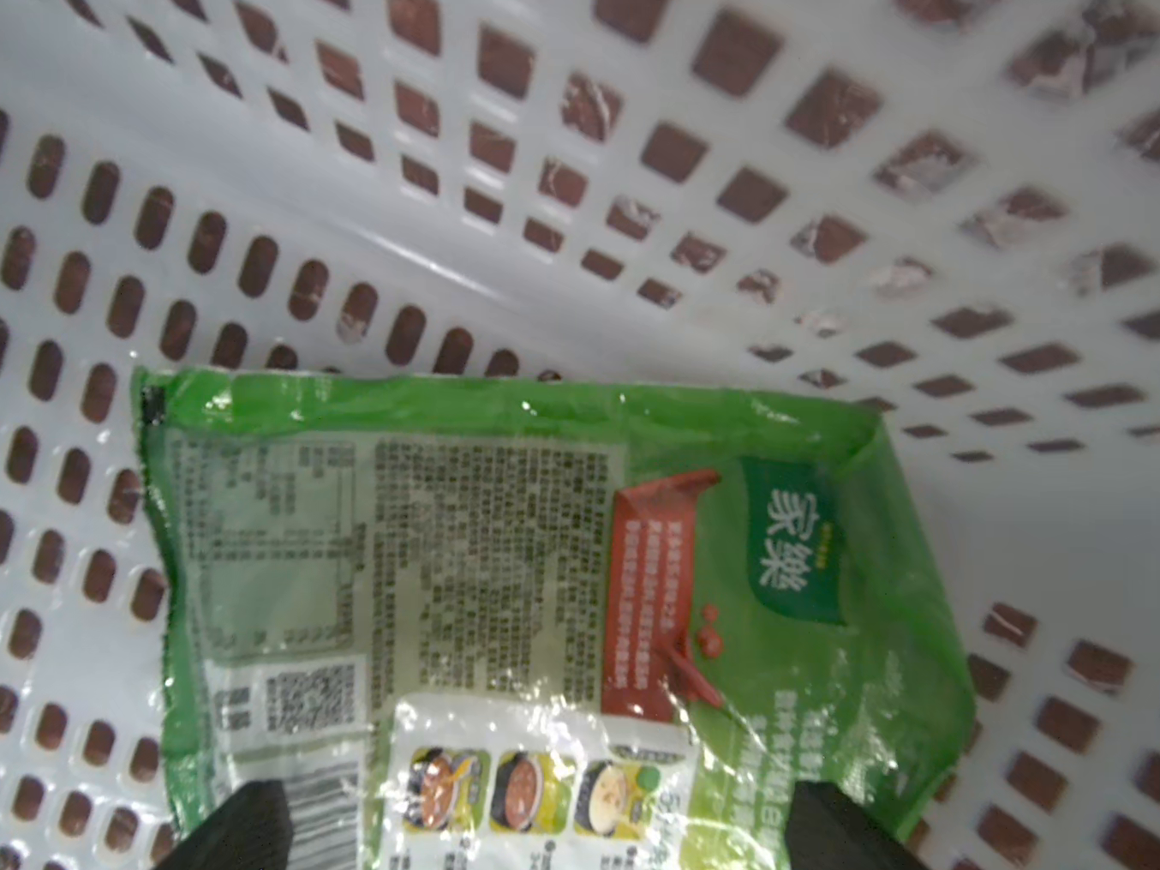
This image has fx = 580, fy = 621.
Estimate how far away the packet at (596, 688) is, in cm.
10.4
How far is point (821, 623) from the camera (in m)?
0.109
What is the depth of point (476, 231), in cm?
9.6
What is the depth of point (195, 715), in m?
0.106
